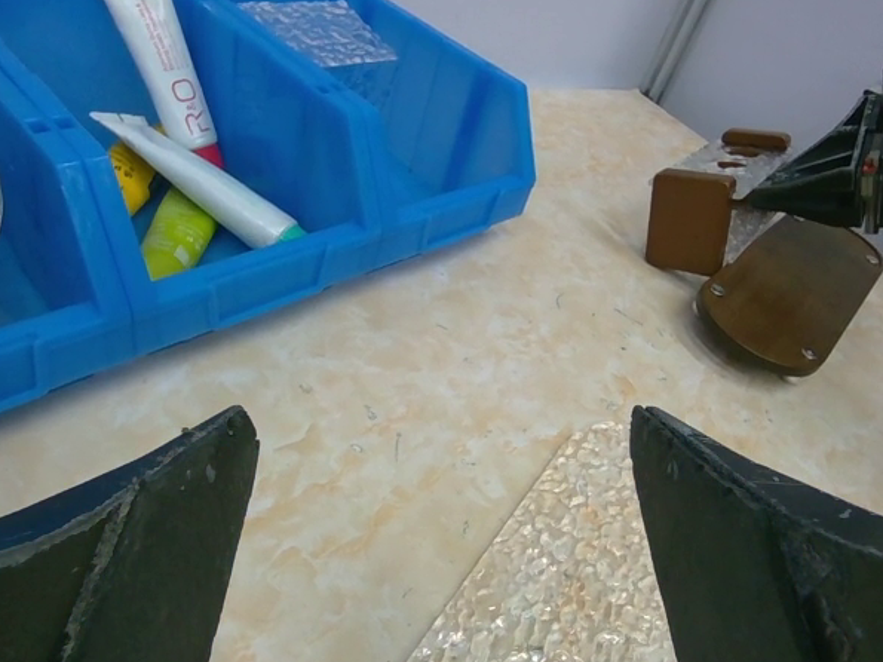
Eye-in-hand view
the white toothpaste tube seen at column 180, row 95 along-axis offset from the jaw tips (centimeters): 31.7
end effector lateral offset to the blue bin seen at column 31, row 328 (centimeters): 17.2 left
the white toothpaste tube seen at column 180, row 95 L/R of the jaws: left
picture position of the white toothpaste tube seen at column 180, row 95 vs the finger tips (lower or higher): higher
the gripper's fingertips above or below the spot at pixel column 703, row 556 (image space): above
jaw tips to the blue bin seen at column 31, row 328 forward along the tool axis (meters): 0.094
